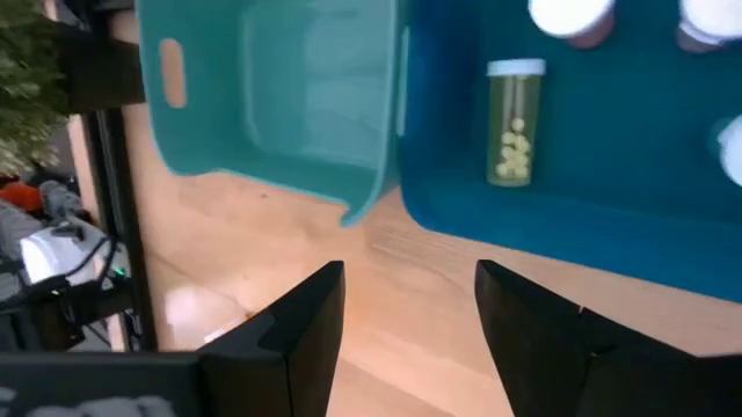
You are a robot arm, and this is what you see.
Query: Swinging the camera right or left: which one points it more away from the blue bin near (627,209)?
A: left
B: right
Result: A
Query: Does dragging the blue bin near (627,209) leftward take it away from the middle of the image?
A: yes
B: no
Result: B
